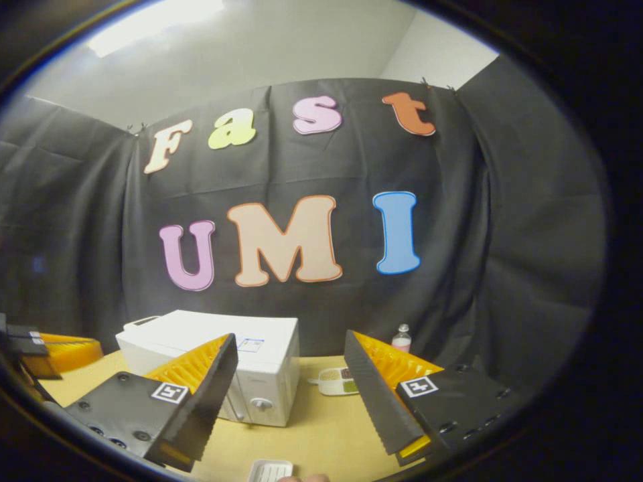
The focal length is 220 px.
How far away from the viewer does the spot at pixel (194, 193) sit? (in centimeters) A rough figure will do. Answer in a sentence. Relative to the camera, the spot at pixel (194, 193) sits at a depth of 71 centimeters.
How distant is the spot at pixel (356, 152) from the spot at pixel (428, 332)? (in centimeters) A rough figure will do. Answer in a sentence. The real-world distance between the spot at pixel (428, 332) and the spot at pixel (356, 152) is approximately 80 centimeters.
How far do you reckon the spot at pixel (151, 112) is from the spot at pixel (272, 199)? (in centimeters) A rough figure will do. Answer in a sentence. The straight-line distance between the spot at pixel (151, 112) and the spot at pixel (272, 199) is 117 centimeters.
